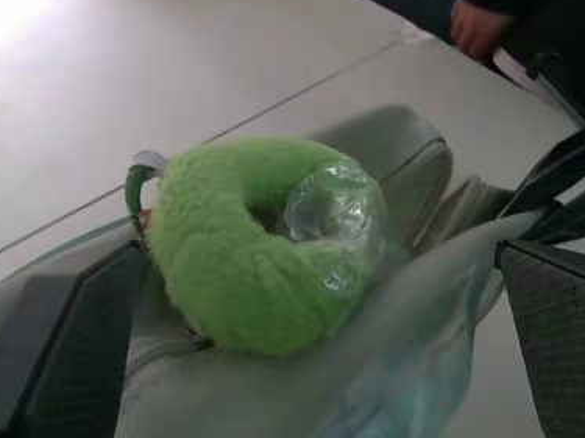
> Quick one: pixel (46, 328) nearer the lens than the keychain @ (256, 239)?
Yes
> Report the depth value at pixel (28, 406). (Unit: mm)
61
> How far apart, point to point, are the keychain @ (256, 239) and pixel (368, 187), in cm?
3.8
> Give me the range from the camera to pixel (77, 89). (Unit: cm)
44.0
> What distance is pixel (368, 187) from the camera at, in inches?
5.9
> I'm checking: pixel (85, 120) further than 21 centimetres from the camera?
Yes
